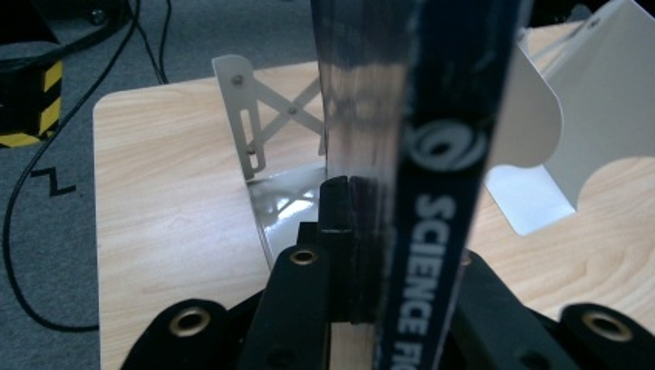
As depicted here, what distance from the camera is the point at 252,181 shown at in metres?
0.36

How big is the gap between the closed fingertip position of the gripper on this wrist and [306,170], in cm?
25.8

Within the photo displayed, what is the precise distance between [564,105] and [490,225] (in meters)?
0.15

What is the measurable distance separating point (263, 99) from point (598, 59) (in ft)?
1.02

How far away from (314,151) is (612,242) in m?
0.35

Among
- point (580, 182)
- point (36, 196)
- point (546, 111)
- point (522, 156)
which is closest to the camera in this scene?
point (546, 111)

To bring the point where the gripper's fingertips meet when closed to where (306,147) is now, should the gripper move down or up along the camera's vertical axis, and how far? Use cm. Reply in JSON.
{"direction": "up", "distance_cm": 5.1}

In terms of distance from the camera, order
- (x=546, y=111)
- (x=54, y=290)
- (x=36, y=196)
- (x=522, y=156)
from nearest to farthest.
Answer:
1. (x=546, y=111)
2. (x=522, y=156)
3. (x=54, y=290)
4. (x=36, y=196)

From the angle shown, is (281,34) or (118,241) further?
(281,34)

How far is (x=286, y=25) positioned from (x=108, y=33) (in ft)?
2.13

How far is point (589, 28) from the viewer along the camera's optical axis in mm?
297

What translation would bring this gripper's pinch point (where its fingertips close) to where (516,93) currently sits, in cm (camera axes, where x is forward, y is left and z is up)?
(16.6, -14.9, 8.5)

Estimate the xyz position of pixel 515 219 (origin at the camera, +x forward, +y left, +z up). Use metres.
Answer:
(0.370, -0.208, -0.038)

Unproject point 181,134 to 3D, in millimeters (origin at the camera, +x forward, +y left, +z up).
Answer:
(374, 164, 57)

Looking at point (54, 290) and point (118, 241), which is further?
point (54, 290)

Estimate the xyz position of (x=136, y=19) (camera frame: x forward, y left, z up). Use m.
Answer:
(1.263, 0.726, 0.634)

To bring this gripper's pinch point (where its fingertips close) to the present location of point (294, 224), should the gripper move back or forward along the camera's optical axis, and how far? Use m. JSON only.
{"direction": "forward", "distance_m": 0.228}

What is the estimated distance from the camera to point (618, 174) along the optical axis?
411mm

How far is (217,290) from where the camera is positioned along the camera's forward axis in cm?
31.0

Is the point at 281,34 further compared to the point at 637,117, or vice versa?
the point at 281,34

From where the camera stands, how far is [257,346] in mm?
52

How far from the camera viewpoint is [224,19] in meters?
1.31

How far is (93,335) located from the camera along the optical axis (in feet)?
2.67

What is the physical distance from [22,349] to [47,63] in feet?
2.94

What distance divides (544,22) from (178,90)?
4.889ft

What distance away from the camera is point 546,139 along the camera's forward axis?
0.27 m

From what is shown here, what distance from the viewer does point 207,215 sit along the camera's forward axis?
0.34 metres
